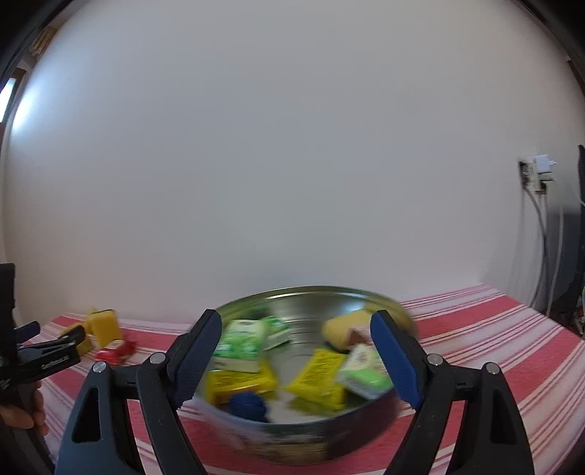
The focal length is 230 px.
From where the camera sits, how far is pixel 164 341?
0.35m

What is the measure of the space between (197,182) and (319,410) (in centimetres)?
41.0

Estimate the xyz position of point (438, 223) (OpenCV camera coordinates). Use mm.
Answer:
(303, -59, 378)

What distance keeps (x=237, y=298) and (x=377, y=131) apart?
41.7 cm

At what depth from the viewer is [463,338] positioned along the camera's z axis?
0.845 ft

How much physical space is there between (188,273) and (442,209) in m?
0.54

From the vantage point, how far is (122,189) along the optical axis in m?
0.38

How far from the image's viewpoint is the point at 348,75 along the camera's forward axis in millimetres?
302

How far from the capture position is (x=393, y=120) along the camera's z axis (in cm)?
32.5

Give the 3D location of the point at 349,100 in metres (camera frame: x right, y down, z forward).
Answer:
(0.105, -0.269, 0.319)

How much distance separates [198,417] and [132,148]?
1.667 feet

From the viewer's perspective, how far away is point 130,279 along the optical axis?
1.403 feet

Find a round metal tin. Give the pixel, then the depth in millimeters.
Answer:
(311, 291), 363 millimeters

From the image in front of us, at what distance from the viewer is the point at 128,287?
432 millimetres

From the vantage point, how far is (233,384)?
22.3cm

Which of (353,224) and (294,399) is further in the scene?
(353,224)

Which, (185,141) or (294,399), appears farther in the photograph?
(185,141)
